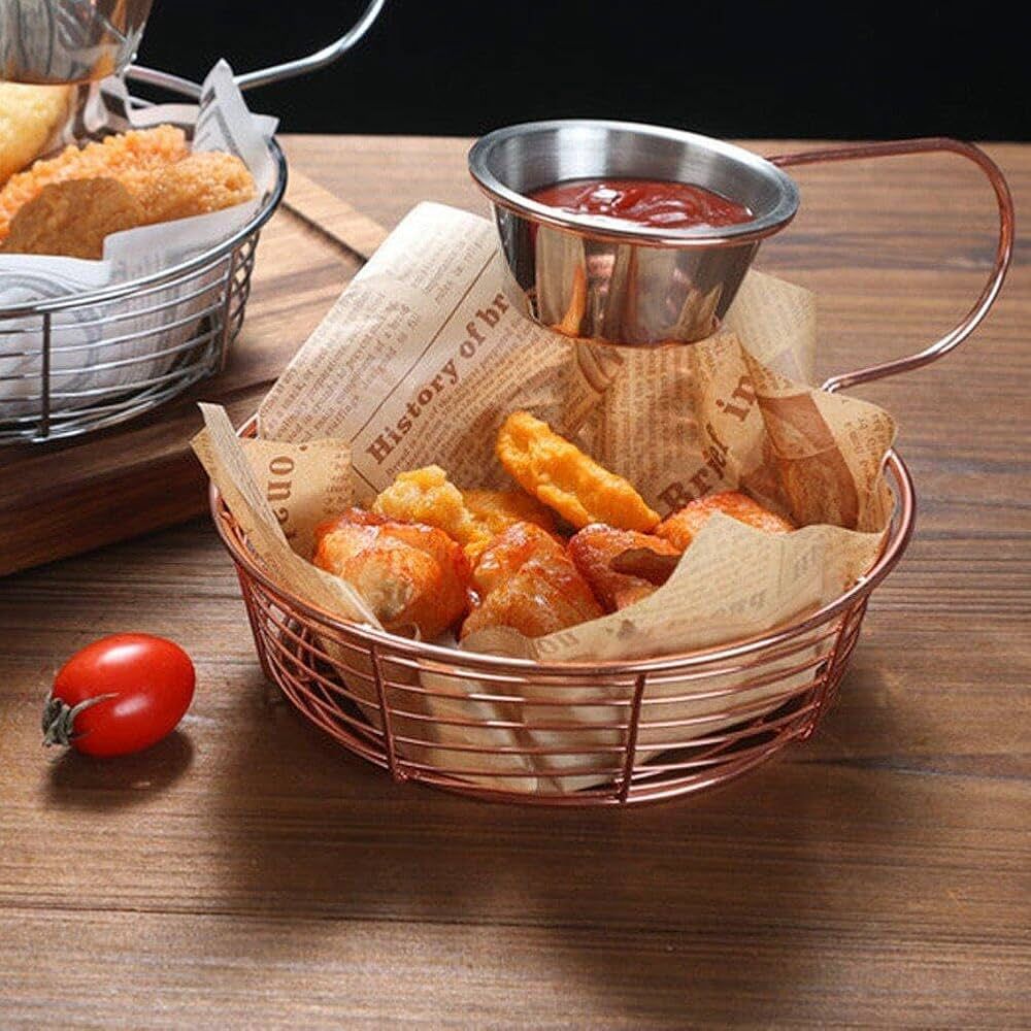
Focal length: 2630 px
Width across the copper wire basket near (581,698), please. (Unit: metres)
Maybe 0.113 metres.
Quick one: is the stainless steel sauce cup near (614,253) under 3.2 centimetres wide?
Nope.
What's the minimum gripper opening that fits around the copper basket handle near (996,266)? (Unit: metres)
It measures about 0.047 metres.
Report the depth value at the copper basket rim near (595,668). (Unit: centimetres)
Close to 47.8 centimetres.
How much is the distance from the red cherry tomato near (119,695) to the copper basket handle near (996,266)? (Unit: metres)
Looks like 0.207 metres.
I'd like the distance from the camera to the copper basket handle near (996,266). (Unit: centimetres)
Around 56.4 centimetres.
